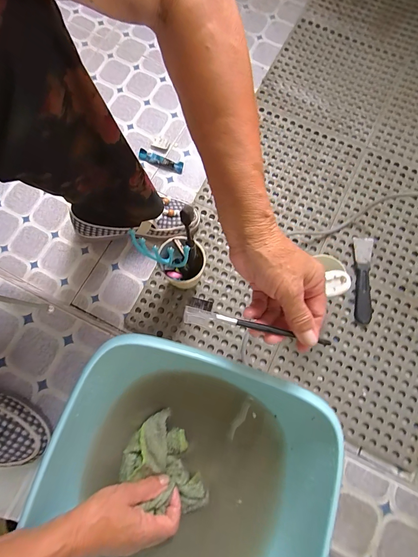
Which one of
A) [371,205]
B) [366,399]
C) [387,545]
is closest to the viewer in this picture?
[387,545]

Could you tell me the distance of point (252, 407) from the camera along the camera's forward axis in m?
0.414

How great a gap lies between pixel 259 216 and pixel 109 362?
0.868 ft

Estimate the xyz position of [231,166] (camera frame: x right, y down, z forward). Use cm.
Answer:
(1.9, -9.9, 25.8)

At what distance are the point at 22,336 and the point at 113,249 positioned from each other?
232mm

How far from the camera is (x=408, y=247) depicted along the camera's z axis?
0.601m

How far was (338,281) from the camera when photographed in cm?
46.7

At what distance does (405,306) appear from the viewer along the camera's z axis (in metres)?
0.572

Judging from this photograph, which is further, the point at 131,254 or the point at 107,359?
the point at 131,254

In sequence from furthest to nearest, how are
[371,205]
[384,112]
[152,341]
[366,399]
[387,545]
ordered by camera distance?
[384,112], [371,205], [366,399], [387,545], [152,341]

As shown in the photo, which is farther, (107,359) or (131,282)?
(131,282)

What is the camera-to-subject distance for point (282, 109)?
0.689 metres

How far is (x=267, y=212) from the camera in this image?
262 mm

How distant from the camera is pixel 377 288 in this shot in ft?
1.911

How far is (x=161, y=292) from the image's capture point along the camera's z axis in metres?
0.586

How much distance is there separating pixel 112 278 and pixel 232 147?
425 mm

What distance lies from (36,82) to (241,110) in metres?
0.151

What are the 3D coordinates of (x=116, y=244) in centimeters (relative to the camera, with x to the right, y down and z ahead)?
(-19.5, -7.1, 61.2)

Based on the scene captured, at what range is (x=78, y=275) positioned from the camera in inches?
23.76

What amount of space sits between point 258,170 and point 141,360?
29.2 centimetres

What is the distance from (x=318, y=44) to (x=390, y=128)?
0.293 metres

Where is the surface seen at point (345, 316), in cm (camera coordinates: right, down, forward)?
(26.7, 7.4, 57.1)

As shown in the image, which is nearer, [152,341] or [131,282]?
[152,341]
